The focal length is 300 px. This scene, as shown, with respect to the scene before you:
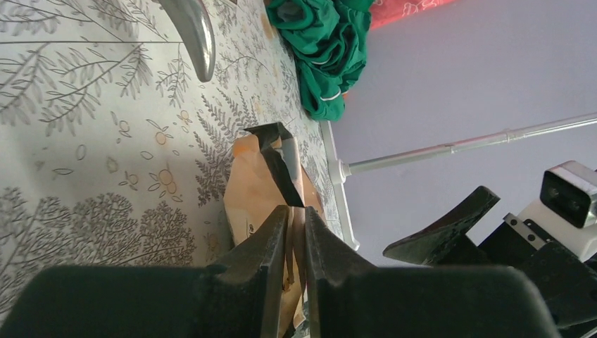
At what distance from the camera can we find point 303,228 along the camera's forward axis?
0.415 feet

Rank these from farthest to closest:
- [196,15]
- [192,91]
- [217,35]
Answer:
[217,35], [192,91], [196,15]

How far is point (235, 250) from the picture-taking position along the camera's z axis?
0.09m

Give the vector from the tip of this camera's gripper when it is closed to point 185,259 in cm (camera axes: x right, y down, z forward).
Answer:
(-6.8, 3.5, 3.5)

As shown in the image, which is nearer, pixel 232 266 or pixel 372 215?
pixel 232 266

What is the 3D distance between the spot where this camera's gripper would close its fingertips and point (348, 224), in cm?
57.2

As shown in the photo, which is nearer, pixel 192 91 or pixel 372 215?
pixel 192 91

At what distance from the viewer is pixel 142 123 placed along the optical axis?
172mm

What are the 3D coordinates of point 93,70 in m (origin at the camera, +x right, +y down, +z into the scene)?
(-0.102, -0.050, 0.147)

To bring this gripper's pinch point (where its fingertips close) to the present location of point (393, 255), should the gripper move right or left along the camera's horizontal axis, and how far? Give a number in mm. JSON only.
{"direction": "right", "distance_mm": 93}

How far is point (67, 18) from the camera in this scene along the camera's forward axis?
139 mm

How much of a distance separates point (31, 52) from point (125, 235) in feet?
0.28

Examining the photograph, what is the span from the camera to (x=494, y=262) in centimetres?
28.7

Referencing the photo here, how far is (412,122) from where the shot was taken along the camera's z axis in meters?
0.73

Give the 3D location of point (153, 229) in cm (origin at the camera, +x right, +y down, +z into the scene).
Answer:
(-8.0, 3.2, 16.5)

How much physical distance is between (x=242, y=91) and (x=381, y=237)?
63.6 centimetres

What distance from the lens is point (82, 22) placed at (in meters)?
0.15

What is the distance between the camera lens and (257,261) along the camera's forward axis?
0.08 meters

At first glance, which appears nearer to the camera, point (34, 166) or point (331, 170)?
point (34, 166)

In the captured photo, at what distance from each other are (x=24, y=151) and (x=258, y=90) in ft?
0.88

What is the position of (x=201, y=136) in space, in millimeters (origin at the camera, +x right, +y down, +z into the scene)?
(-74, -27, 226)

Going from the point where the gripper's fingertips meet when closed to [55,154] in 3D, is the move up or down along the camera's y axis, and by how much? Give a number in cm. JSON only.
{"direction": "up", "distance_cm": 2.6}

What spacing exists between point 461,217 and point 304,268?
232 mm

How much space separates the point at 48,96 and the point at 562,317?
0.33 meters

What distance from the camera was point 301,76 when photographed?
22.26 inches

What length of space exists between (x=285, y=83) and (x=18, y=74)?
38.6 centimetres

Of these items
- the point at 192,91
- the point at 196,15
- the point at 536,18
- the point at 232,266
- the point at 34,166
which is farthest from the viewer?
the point at 536,18
